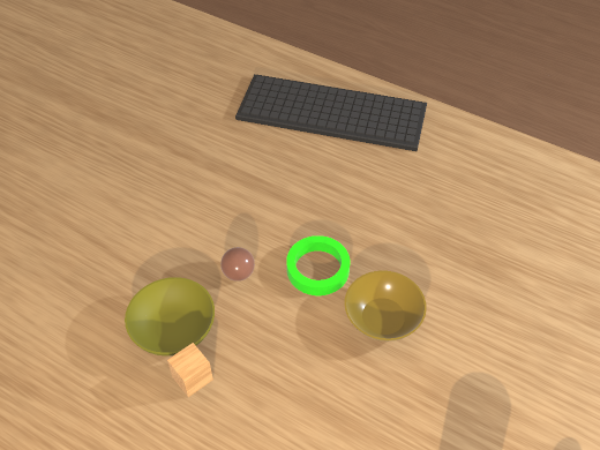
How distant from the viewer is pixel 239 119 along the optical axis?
4.710 ft

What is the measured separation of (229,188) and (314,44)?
148.5cm

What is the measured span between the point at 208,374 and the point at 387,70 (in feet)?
5.73

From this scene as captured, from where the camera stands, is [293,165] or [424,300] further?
[293,165]

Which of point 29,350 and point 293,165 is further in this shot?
point 293,165

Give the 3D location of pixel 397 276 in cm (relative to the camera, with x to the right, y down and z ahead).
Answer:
(15.4, 8.1, 116.5)

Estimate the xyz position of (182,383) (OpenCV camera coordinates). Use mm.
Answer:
(-167, 226, 1054)

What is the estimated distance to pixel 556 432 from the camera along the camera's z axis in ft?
3.42

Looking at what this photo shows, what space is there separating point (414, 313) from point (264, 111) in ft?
1.71

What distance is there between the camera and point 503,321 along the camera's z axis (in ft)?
3.79

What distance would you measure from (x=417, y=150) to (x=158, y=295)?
0.56 m

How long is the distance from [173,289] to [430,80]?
1.65m

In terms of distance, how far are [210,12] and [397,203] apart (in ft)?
5.78

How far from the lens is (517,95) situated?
250.3cm

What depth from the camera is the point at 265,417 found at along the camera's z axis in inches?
41.66

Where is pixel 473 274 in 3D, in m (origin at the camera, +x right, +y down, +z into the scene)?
(0.286, 0.081, 1.212)

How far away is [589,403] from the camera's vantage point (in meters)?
1.07

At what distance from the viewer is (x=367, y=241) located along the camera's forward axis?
125.4 cm

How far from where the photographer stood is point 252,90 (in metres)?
1.47

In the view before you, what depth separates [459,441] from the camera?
3.395 ft
